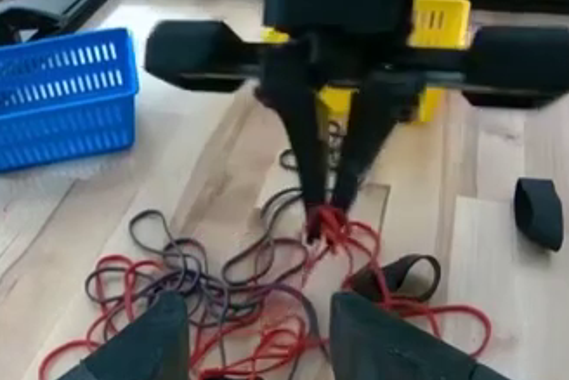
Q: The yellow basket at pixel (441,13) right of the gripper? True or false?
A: true
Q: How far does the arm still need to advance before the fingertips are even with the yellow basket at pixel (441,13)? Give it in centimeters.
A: 40.1
